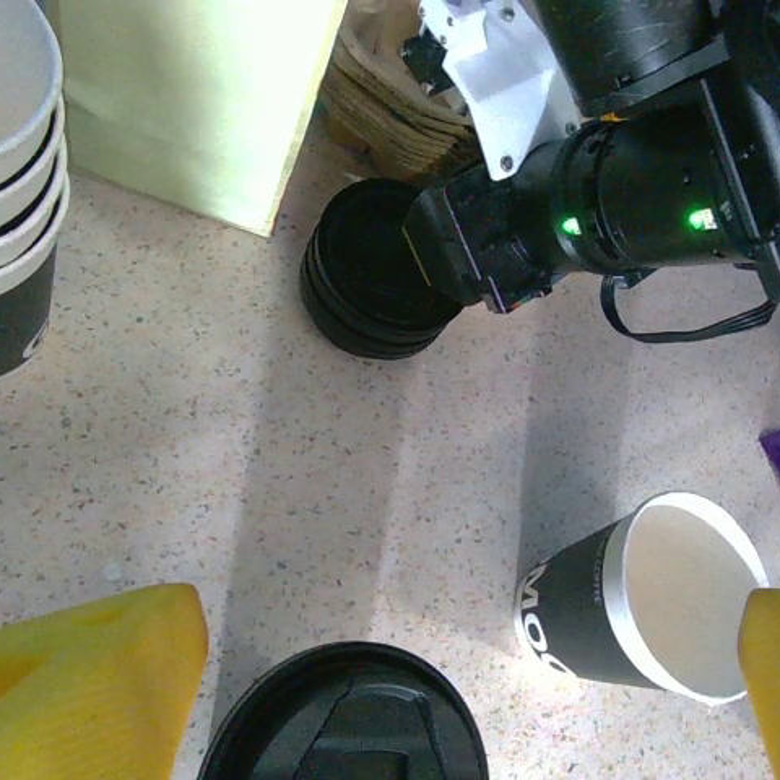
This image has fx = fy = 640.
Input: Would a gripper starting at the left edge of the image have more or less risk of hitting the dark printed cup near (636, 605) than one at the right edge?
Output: less
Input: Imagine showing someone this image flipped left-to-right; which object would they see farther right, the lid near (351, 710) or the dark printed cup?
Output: the lid
